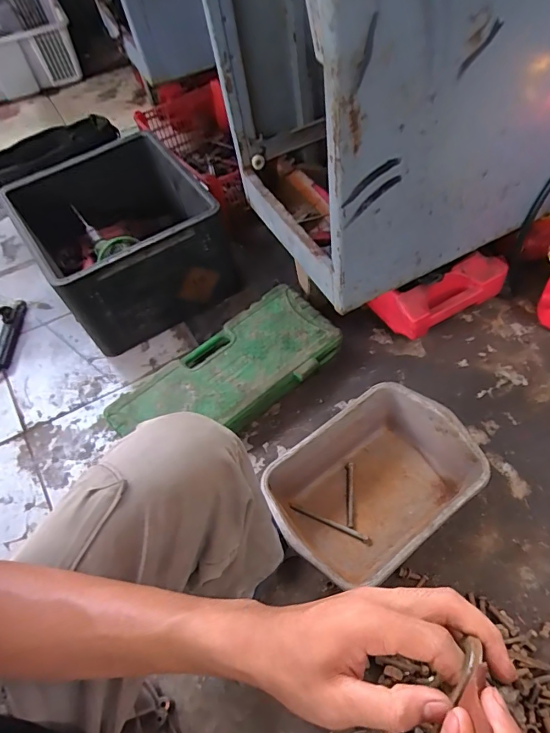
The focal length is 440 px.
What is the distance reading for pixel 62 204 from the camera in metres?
1.211

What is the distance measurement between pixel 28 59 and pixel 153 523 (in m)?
1.854

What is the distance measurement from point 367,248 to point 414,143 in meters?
0.157

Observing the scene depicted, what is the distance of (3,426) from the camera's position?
1.008m

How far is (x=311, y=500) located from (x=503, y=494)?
1.195 feet

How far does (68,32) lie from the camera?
174.4 centimetres

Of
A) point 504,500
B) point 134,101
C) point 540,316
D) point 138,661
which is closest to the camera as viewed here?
point 138,661

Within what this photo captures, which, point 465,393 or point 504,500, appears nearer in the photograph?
point 504,500

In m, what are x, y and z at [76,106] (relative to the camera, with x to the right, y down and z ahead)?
(-0.653, -0.840, 1.837)

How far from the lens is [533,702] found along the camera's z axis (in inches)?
20.63

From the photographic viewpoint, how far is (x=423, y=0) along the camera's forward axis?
53.5 cm

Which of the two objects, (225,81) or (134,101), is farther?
(134,101)

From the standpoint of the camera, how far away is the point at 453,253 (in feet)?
2.815

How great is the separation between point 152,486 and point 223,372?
599mm

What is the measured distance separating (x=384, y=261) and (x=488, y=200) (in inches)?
8.60

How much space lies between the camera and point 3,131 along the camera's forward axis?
1782 mm

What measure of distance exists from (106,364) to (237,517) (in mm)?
776

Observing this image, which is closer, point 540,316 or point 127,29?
point 540,316

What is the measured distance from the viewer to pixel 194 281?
108.5 centimetres

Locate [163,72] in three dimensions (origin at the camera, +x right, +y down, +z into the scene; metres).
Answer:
(-0.291, -0.794, 1.504)

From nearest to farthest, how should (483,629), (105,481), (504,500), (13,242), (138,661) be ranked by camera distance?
1. (483,629)
2. (138,661)
3. (105,481)
4. (504,500)
5. (13,242)

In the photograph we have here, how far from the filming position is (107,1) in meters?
1.407

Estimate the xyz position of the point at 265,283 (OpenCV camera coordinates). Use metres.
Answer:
(-0.010, -0.188, 1.224)
